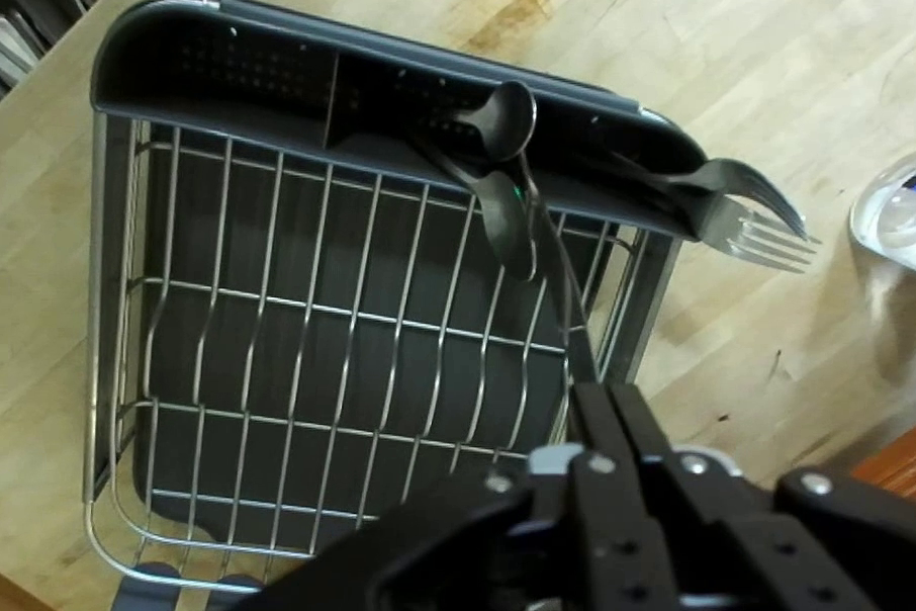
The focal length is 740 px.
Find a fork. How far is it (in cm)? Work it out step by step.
Location: (746, 234)
Endpoints: (703, 214), (809, 263)
Size in pixels = √((809 - 703)² + (263 - 214)²) = 117 px
Physical size ≈ 5.7 cm
Depth = focal length × physical size / size in pixels = 740 × 5.7 / 117 = 36.1 cm
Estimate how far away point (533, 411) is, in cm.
53.9
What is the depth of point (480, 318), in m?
0.510
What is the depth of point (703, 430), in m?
0.623
